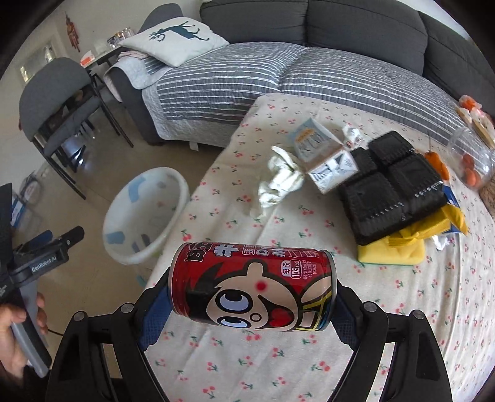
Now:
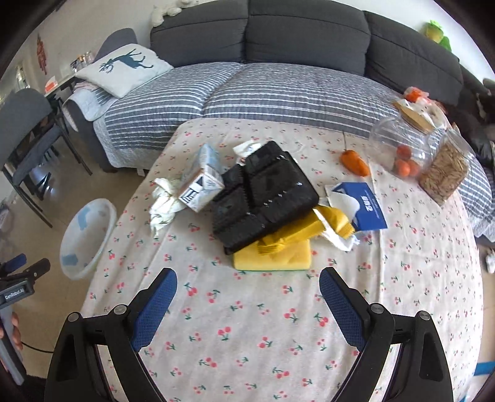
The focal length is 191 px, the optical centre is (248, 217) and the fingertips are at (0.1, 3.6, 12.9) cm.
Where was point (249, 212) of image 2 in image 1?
[400, 202]
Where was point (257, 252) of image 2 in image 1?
[387, 244]
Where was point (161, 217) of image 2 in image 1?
[275, 194]
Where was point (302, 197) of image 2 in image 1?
[439, 194]
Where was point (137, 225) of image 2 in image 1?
[224, 201]
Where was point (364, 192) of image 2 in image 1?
[450, 195]
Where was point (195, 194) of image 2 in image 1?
[328, 172]
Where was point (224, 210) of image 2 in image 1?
[362, 195]
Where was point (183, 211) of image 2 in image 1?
[298, 191]
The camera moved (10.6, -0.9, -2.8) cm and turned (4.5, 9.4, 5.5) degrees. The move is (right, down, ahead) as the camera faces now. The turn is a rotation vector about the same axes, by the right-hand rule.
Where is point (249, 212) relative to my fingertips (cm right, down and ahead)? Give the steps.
Same point in image 1: (400, 202)
Lens distortion: too large to triangulate
Depth ~ 17.3 cm
Right of the camera = (x - centre x) * depth / focal length = (249 - 248) * 17.3 / 191 = 0.1 cm
Down from the camera = (y - centre y) * depth / focal length = (212 - 217) * 17.3 / 191 = -0.5 cm
Offset = (right, down, depth) - fingertips = (0.1, -0.5, 17.3) - (0.1, 3.6, 12.9) = (0.0, -4.1, 4.4) cm
Between the fingers? no
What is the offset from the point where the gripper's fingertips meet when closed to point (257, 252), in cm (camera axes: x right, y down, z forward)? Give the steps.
Same point in image 1: (387, 244)
Lens distortion: too large to triangulate
Depth ~ 20.0 cm
Right of the camera = (x - centre x) * depth / focal length = (257 - 248) * 20.0 / 191 = 0.9 cm
Down from the camera = (y - centre y) * depth / focal length = (252 - 217) * 20.0 / 191 = 3.7 cm
Offset = (right, down, depth) - fingertips = (0.9, 3.7, 20.0) - (0.1, 3.6, 12.9) = (0.8, 0.1, 7.1) cm
Between the fingers? no
